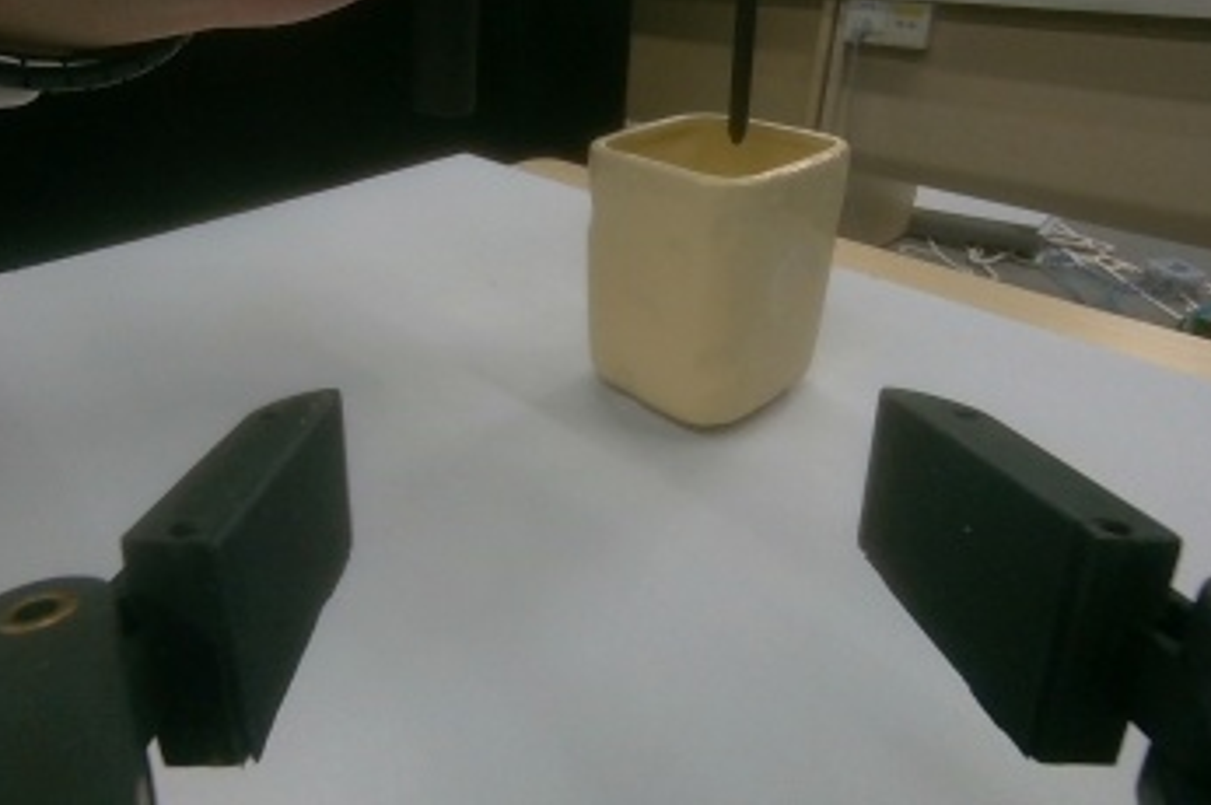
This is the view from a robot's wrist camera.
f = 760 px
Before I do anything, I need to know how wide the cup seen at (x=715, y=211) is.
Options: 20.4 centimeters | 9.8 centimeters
9.8 centimeters
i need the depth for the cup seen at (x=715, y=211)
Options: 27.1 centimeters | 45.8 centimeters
27.1 centimeters
